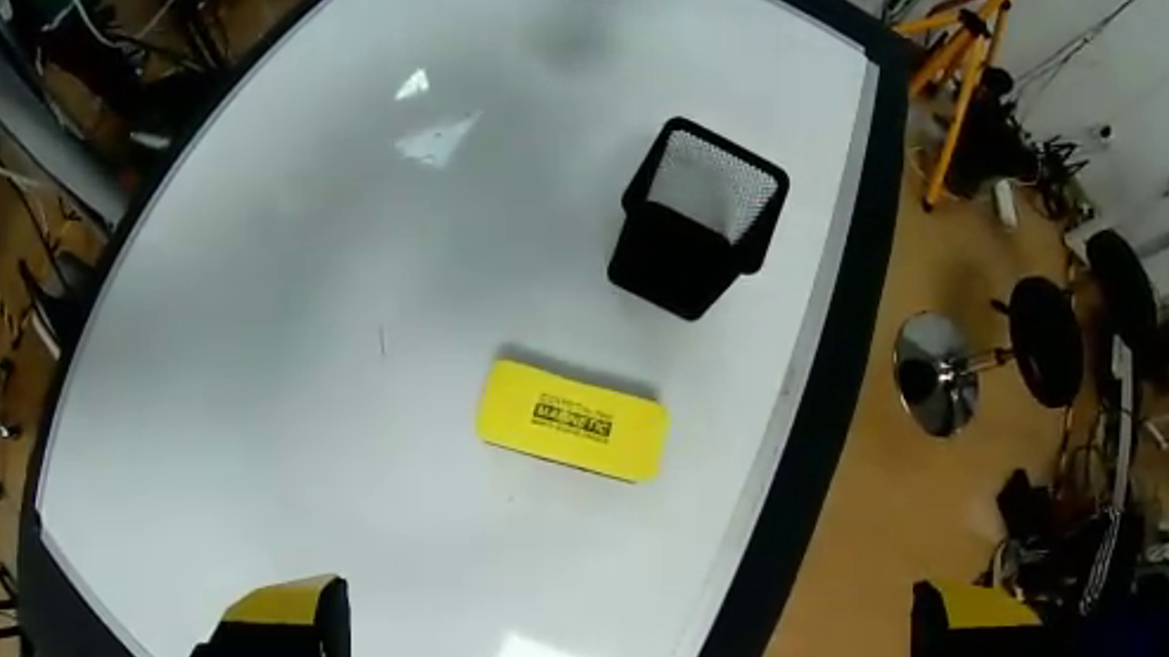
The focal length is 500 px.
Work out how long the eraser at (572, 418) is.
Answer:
I make the eraser at (572, 418) about 10.9 cm.
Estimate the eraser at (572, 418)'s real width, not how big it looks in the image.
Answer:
Something like 4.8 cm.
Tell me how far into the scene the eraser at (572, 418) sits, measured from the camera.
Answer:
The camera is 28.5 cm from the eraser at (572, 418).
